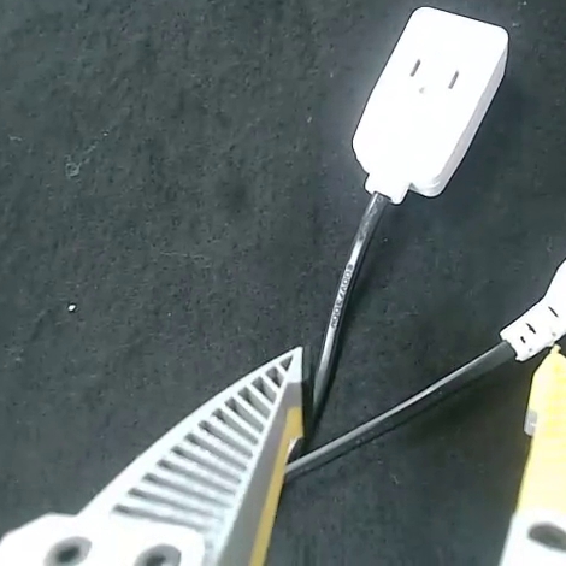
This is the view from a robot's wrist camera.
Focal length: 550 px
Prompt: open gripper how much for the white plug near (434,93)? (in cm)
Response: 3.2 centimetres

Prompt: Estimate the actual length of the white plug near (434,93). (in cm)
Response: 5.5 centimetres

